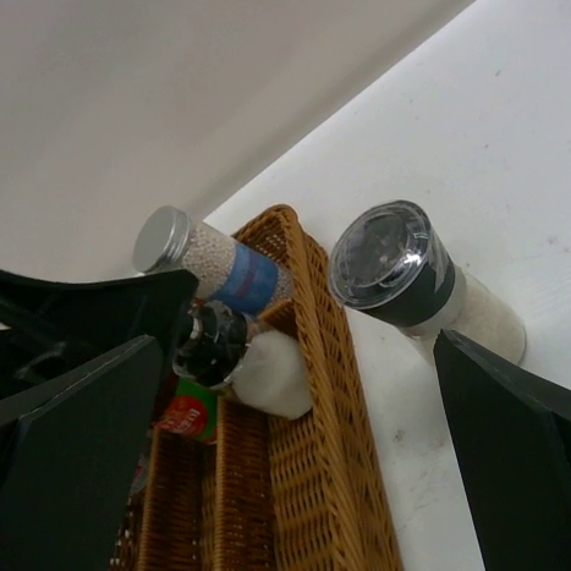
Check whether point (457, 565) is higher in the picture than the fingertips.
No
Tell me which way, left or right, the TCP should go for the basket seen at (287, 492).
Left
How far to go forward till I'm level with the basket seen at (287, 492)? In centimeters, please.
3.1 centimeters
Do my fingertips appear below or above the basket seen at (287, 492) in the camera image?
Above
